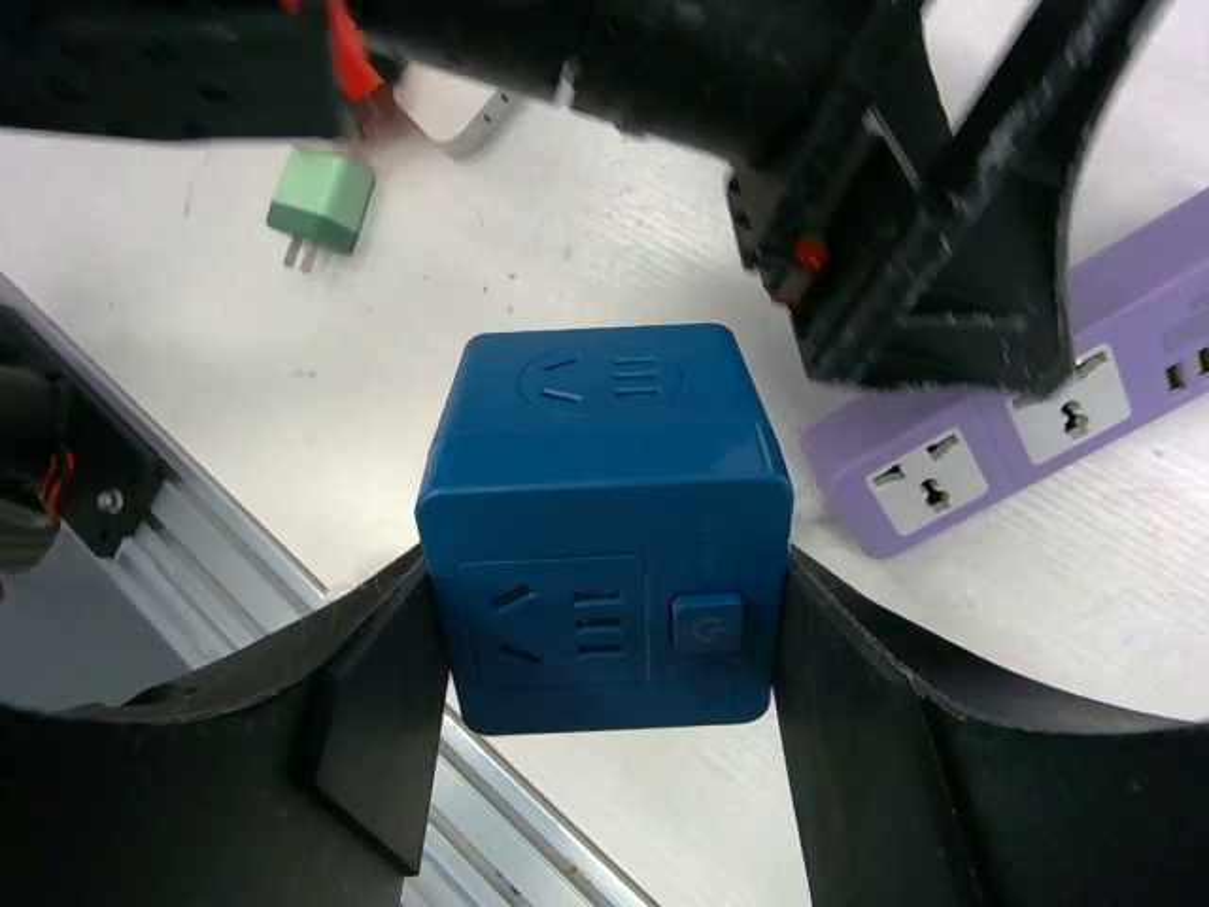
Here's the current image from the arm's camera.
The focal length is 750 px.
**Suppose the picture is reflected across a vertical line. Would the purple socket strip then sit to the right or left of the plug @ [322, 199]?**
left

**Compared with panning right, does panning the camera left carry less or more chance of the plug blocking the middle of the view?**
more

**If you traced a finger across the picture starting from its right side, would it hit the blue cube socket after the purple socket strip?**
yes

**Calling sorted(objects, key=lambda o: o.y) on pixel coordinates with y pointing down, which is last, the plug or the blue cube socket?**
the blue cube socket

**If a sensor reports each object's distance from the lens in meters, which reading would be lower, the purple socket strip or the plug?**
the purple socket strip

